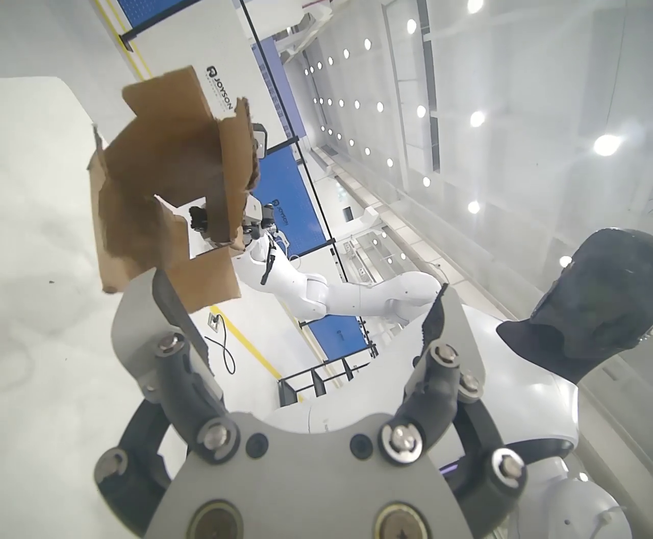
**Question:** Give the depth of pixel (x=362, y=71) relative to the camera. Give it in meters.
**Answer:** 5.27 meters

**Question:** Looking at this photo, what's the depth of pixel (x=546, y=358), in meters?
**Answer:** 0.38 meters

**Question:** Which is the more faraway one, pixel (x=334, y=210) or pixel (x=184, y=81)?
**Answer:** pixel (x=334, y=210)

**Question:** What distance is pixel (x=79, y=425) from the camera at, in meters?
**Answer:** 0.27 meters

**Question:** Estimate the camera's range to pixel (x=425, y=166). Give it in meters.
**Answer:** 4.92 meters

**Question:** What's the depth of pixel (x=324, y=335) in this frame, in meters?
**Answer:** 4.01 meters

